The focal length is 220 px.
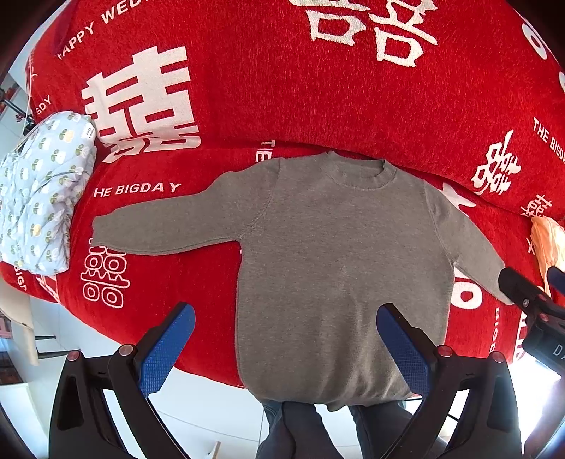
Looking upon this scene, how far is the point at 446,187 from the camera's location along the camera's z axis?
0.412 metres

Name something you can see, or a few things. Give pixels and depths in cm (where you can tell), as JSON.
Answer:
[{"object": "small grey knit sweater", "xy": [339, 269], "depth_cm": 34.8}, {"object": "folded pale floral garment", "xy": [38, 190]}]

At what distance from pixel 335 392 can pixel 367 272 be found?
0.220 meters

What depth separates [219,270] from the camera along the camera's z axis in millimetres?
362

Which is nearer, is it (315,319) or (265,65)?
(265,65)

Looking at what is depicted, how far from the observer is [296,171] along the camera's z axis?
0.413 m

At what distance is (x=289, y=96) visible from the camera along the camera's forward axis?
0.287 m

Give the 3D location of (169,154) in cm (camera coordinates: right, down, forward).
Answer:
(-27.0, -20.2, 43.7)

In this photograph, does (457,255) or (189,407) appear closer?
(457,255)

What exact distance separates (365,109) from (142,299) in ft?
1.775

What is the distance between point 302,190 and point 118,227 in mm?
416

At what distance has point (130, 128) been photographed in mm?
352

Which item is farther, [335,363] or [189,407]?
[189,407]

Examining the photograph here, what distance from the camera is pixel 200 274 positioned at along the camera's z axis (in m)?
0.363

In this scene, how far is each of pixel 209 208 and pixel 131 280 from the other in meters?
0.235

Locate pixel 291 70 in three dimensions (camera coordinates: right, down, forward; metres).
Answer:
(0.013, -0.242, 0.241)

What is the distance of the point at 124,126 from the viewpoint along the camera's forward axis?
1.111ft

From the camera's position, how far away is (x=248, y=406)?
0.739 metres
